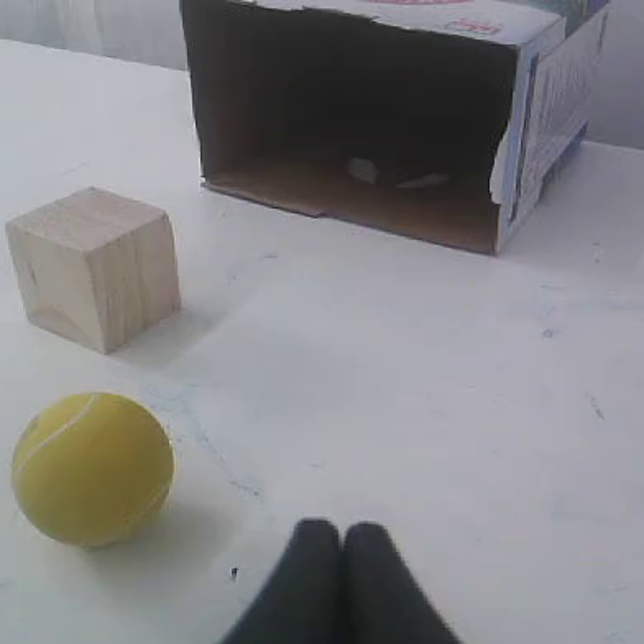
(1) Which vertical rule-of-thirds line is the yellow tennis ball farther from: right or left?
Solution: right
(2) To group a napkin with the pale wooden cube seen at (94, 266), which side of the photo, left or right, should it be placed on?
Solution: left
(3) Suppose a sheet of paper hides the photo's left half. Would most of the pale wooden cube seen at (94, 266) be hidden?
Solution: yes
